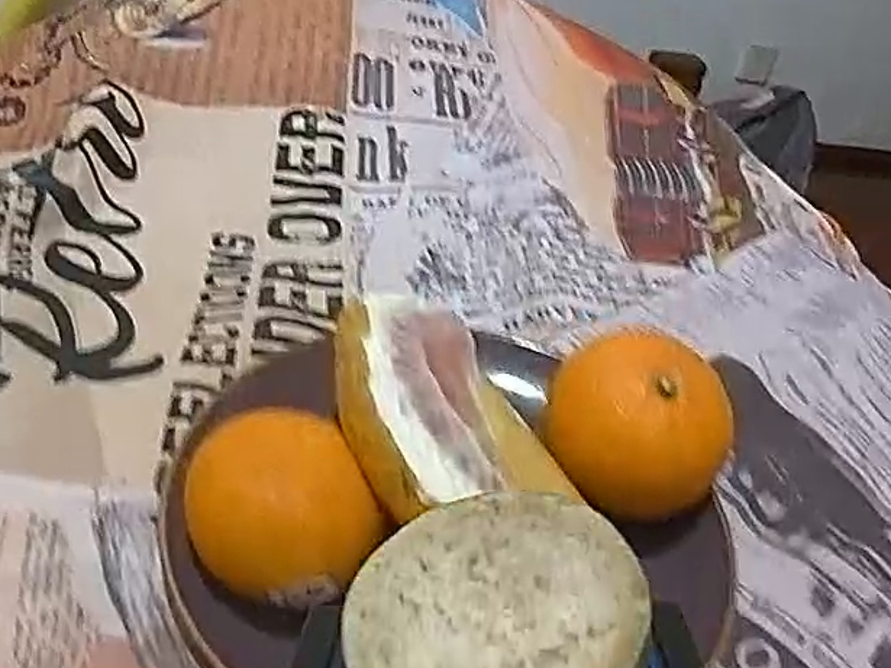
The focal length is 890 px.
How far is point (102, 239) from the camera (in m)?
0.438
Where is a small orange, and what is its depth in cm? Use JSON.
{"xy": [639, 415], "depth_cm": 29.3}
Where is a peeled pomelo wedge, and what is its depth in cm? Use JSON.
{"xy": [429, 428], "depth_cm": 26.2}
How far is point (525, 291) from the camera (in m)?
0.436
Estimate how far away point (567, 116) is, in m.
0.603
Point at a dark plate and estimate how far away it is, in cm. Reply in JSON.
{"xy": [245, 644], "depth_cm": 25.3}
